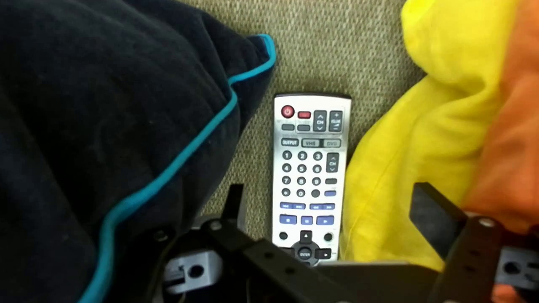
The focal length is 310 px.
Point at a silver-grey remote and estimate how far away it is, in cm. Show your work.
Location: (310, 168)
Endpoints: (272, 176), (344, 181)
Size in pixels = sqrt((344 - 272)**2 + (181 - 176)**2) = 72 px
True size ~ 5.0 cm
Depth = focal length * true size / size in pixels = 310 * 5.0 / 72 = 21.5 cm
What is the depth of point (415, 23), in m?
0.174
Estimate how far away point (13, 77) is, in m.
0.077
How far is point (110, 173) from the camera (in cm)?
9.0
